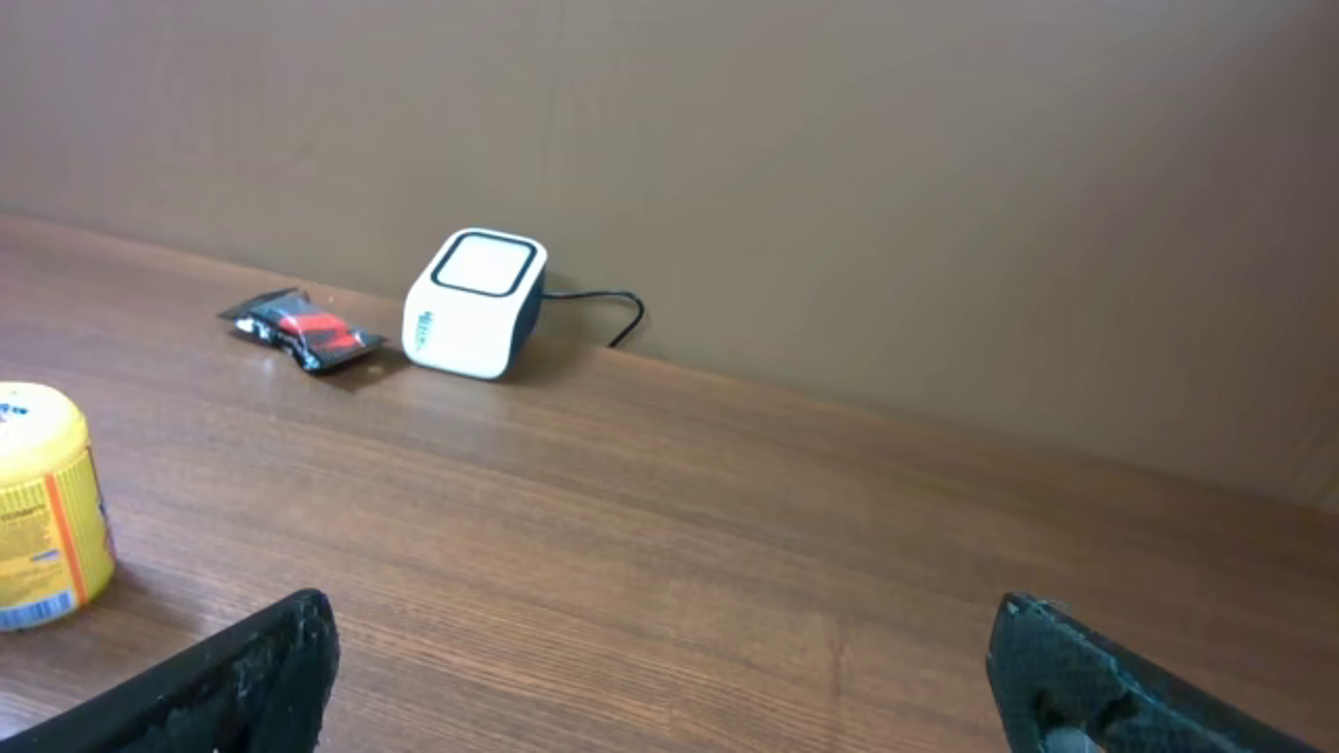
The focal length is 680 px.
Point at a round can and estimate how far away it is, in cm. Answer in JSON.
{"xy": [57, 555], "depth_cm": 27.8}
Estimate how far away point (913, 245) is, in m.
0.587
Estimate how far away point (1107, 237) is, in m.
0.559
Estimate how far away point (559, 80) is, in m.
0.579
